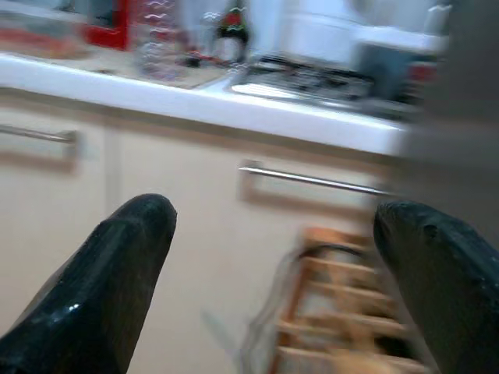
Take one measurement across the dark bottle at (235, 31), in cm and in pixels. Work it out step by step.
Real size ≈ 8.1 cm
Endpoints: (217, 31), (248, 31)
Size in the image = 248 - 217 = 31 px
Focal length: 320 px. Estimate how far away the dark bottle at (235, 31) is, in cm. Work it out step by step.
Depth = focal length * real size / size in the image = 320 * 8.1 / 31 = 83.6 cm
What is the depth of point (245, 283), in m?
0.54
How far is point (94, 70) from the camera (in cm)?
41.5
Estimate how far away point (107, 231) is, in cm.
7.0
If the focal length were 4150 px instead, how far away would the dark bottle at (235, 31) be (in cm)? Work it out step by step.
Depth = focal length * real size / size in the image = 4150 * 8.1 / 31 = 1084.4 cm
